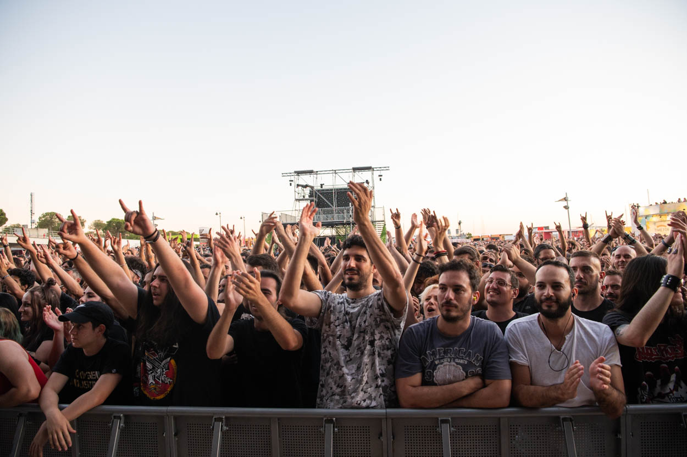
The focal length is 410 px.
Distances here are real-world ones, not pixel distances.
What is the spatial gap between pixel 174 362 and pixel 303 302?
3.47ft

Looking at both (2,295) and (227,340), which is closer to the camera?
(227,340)

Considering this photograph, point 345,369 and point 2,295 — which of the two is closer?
point 345,369

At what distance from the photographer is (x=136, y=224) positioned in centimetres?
285

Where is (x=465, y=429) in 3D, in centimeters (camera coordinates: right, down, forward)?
(77, 126, 257)

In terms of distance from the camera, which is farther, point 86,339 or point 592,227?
point 592,227

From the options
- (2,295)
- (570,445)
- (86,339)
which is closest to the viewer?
(570,445)

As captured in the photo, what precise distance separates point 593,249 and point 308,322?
553cm

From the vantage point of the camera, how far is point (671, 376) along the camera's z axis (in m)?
2.80

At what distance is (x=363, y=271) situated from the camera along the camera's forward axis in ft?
9.93

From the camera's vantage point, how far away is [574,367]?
2.43 m

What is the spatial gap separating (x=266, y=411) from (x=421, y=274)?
2845mm

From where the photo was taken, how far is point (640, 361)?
2.82 meters

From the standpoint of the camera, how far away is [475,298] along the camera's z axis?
10.0 feet

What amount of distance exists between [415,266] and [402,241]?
191cm

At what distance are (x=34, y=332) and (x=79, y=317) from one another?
174cm

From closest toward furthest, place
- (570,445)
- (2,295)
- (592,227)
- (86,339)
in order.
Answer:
(570,445) < (86,339) < (2,295) < (592,227)

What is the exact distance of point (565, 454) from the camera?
2.53 meters

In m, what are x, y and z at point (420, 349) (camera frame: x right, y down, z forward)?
(0.52, 0.82, 2.78)

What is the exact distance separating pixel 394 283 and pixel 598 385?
1.31 metres

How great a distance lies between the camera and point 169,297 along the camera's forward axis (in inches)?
121

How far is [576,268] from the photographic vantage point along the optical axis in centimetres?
371

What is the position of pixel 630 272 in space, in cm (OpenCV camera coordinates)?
(222, 34, 319)
